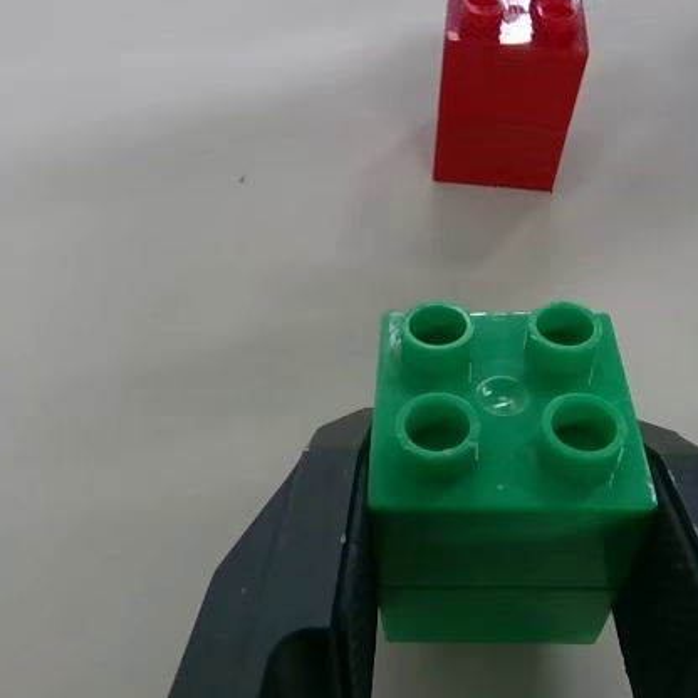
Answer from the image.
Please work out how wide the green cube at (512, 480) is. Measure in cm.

I'd put it at 3.0 cm.

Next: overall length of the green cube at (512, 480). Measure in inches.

About 1.8 in, I think.

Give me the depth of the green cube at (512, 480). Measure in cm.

About 7.1 cm from the camera.

